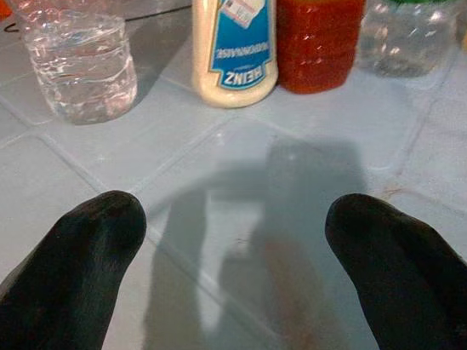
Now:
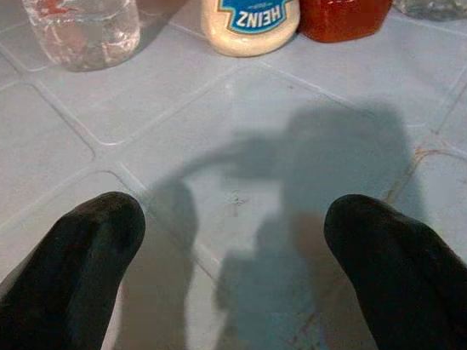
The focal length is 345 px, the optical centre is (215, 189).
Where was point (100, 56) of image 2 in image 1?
[103, 110]
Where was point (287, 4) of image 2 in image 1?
[267, 64]
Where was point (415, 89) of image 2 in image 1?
[378, 136]
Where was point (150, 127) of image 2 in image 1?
[154, 175]
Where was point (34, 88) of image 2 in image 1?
[41, 141]
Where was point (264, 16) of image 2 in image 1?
[248, 75]
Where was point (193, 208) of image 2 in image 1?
[200, 247]
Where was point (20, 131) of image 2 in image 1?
[34, 182]
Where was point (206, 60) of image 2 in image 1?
[197, 112]
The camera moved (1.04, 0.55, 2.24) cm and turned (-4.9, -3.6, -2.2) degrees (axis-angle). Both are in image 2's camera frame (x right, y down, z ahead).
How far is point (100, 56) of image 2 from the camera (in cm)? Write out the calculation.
Match in image 1: (103, 110)
Lens distortion: small
Corrected for the turn = (103, 110) rotated by (4.9, 3.6, 2.2) degrees = (128, 76)
Parallax in x = 128 - 100 = 28 px
Pixels from centre = 128 - 215 = -87 px
Depth = (focal length * move right - pixels from centre * move ahead) / parallax = (345 * 1.04 - (-87) * 2.24) / 28 = (358.8 - (-194.88)) / 28 = 553.68 / 28 = 19.8 cm
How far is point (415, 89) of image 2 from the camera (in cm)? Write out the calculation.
Match in image 1: (378, 136)
Lens distortion: small
Corrected for the turn = (378, 136) rotated by (4.9, 3.6, 2.2) degrees = (411, 110)
Parallax in y = 110 - 89 = 21 px
Pixels from centre = 110 - 189 = -79 px
Depth = (focal length * move down - pixels from centre * move ahead) / parallax = (345 * 0.55 - (-79) * 2.24) / 21 = (189.75 - (-176.96)) / 21 = 366.71 / 21 = 17.5 cm
